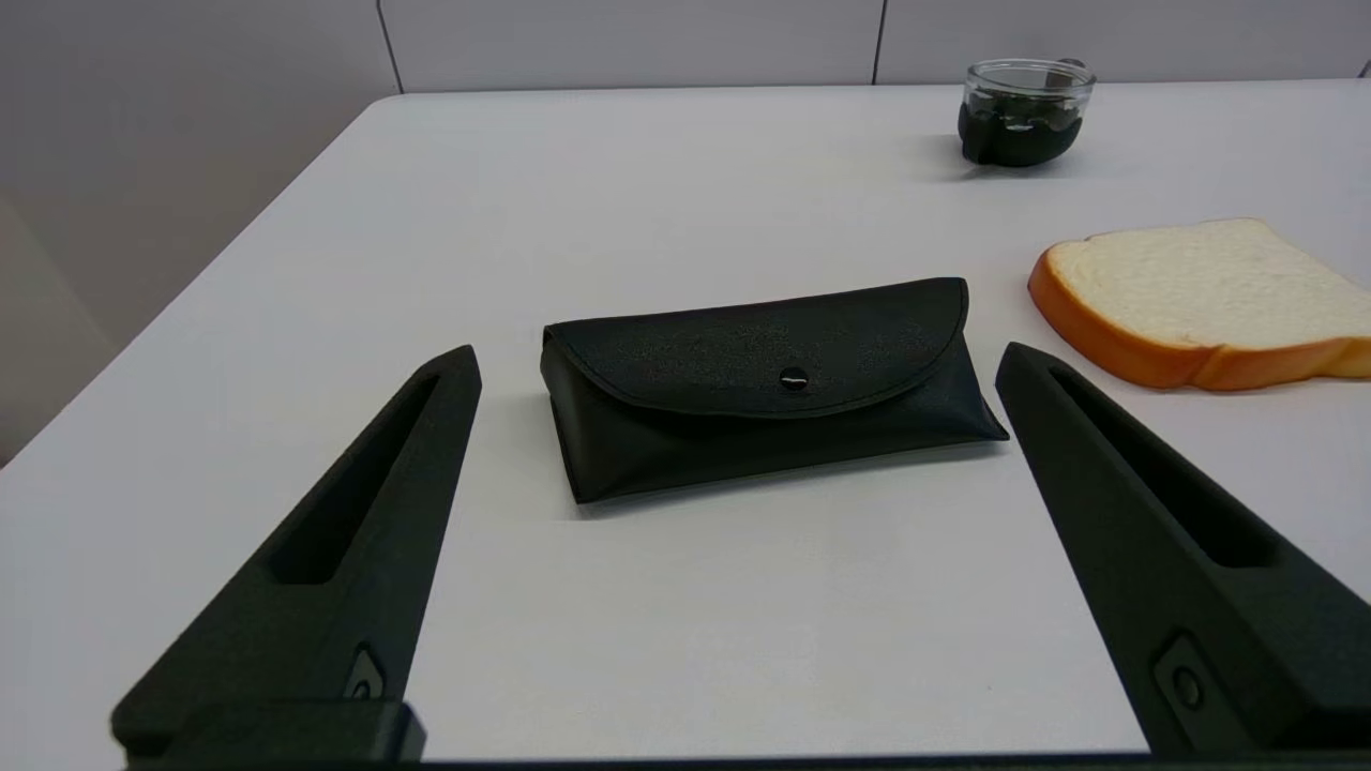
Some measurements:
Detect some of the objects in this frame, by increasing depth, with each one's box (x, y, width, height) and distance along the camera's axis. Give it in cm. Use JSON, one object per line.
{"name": "black leather glasses case", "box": [541, 277, 467, 225], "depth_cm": 23.9}
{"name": "white bread slice", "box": [1029, 218, 342, 172], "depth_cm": 29.8}
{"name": "glass jar", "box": [959, 59, 137, 108], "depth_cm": 42.2}

